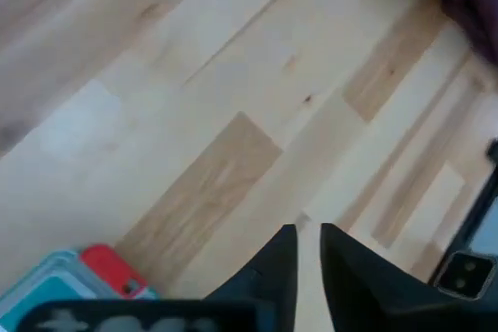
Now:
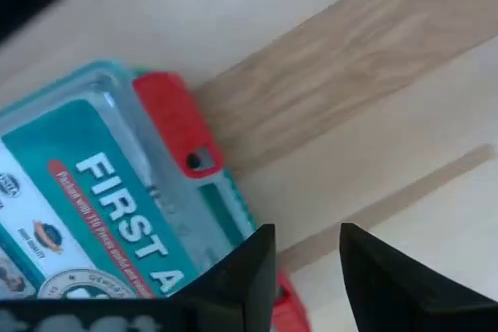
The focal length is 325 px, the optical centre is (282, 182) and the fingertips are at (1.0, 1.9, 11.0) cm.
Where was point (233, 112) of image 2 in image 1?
[144, 252]
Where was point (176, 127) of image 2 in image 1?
[112, 273]
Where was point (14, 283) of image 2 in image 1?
out of view
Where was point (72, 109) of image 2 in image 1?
[47, 284]
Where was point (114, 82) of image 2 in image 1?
[67, 261]
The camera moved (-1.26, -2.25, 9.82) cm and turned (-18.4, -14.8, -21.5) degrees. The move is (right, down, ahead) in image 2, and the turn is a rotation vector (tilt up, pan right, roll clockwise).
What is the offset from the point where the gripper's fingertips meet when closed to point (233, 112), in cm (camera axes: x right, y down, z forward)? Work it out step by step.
Match in image 1: (144, 252)
Lens distortion: small
Corrected for the turn = (144, 252) rotated by (18.4, 14.8, 21.5) degrees = (238, 110)
Shift in x = 238 − 233 = 5 px, too small to triangulate
Depth ≈ 14.8 cm
Right of the camera = (x − centre x) × depth ÷ focal length = (233 − 282) × 14.8 ÷ 325 = -2.2 cm
Down from the camera = (y − centre y) × depth ÷ focal length = (112 − 182) × 14.8 ÷ 325 = -3.2 cm
Offset = (right, down, depth) − fingertips = (-2.2, -3.2, 14.8) − (1.0, 1.9, 11.0) = (-3.2, -5.1, 3.8) cm
Between the fingers? no
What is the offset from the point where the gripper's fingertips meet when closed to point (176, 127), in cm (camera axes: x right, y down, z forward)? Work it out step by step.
Match in image 1: (112, 273)
Lens distortion: small, but there's too little parallax to triangulate reliably
Depth ≈ 11.0 cm
Right of the camera = (x − centre x) × depth ÷ focal length = (176 − 282) × 11.0 ÷ 325 = -3.6 cm
Down from the camera = (y − centre y) × depth ÷ focal length = (127 − 182) × 11.0 ÷ 325 = -1.9 cm
Offset = (right, down, depth) − fingertips = (-3.6, -1.9, 11.0) − (1.0, 1.9, 11.0) = (-4.6, -3.8, 0.0) cm
Between the fingers? no
